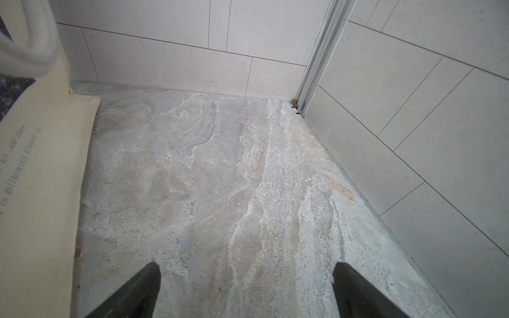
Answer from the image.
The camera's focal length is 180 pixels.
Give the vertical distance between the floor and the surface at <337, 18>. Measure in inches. 6.5 inches
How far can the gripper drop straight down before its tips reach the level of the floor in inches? 3.1 inches
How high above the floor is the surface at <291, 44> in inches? 4.2 inches
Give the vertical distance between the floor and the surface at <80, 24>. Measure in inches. 3.0 inches
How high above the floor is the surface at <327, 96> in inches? 1.5 inches
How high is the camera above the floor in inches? 7.0 inches
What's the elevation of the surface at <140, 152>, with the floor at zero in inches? 0.0 inches
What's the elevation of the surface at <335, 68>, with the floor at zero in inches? 3.6 inches
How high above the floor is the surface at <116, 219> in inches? 0.0 inches
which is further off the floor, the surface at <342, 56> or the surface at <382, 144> the surface at <342, 56>
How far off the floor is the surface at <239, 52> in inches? 3.0 inches
